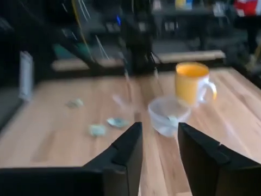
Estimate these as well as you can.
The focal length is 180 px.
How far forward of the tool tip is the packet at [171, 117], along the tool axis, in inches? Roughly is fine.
About 10 in, forward only.
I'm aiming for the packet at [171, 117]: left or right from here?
That's right.
